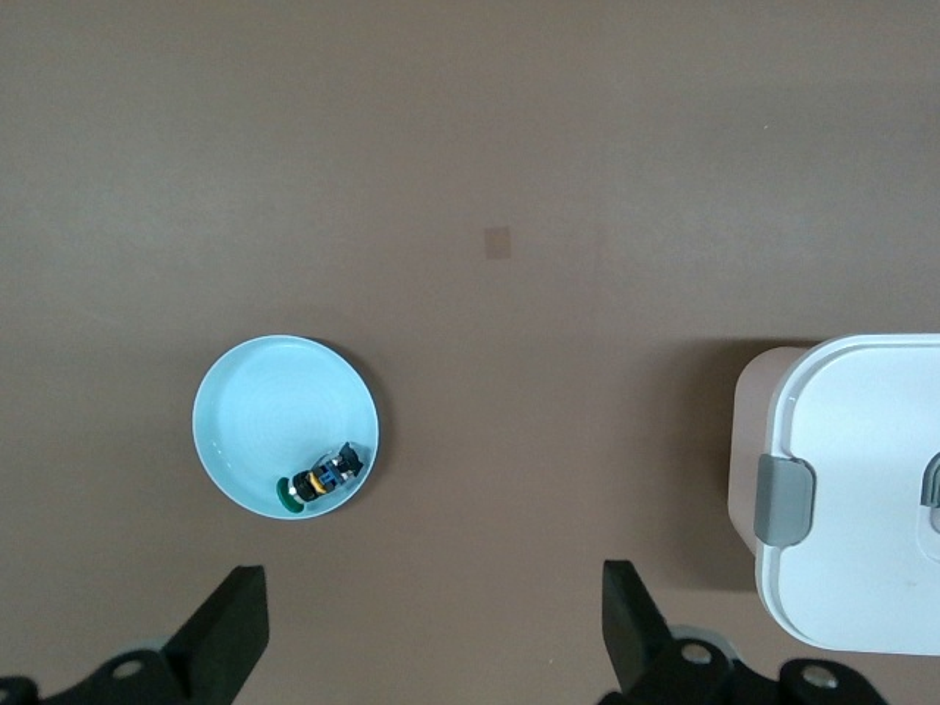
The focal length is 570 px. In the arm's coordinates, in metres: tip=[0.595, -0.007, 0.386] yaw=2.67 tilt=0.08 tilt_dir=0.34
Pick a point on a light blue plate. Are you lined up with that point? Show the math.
Light blue plate: at (279, 404)
Spot straight below the gripper: (485, 364)
Error right in the picture ≈ -0.207 m
Error up in the picture ≈ -0.038 m
Picture right, in the arm's axes = (cos(yaw), sin(yaw)) = (cos(2.67), sin(2.67)) = (-0.891, 0.454)
Picture up, in the arm's axes = (-sin(yaw), cos(yaw)) = (-0.454, -0.891)
Move = error right * picture right + error up * picture up = -0.207 * (-0.891, 0.454) + (-0.038) * (-0.454, -0.891) = (0.202, -0.060) m
New position = tip + move = (0.595, -0.007) + (0.202, -0.060) = (0.797, -0.067) m
Length of the move = sqrt(0.202^2 + (-0.060)^2) = 0.211 m
Lined up (within 0.02 m)? 0.211 >= 0.02, so no
